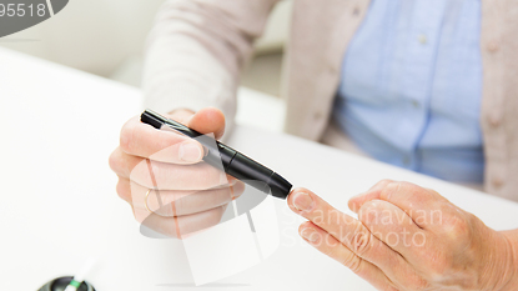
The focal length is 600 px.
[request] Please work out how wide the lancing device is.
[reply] 0.6 in
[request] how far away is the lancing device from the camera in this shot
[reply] 15.0 in
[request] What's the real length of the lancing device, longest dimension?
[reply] 4.2 in
